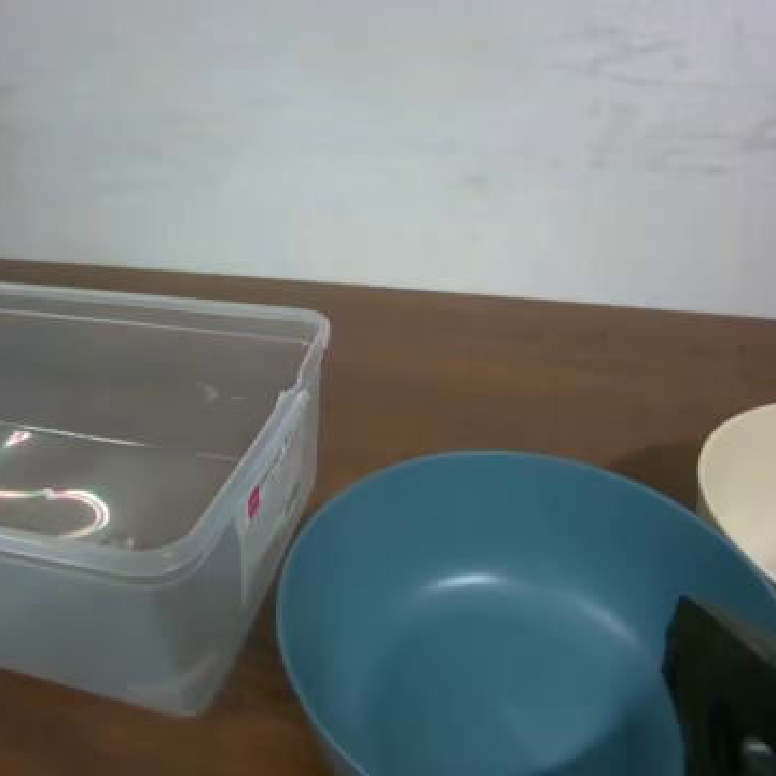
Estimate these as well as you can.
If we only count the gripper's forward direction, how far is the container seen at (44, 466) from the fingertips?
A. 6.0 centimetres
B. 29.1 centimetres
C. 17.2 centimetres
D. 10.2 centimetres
B. 29.1 centimetres
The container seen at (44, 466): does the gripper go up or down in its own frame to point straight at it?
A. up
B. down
B. down
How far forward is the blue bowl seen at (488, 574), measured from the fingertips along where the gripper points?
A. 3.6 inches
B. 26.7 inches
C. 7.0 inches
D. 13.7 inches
C. 7.0 inches
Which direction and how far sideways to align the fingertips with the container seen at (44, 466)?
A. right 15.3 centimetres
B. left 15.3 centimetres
B. left 15.3 centimetres
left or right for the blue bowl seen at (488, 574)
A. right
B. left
A. right
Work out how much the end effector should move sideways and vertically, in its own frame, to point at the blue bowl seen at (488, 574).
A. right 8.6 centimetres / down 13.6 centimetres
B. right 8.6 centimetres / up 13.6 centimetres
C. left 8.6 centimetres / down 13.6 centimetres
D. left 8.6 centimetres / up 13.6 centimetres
A. right 8.6 centimetres / down 13.6 centimetres
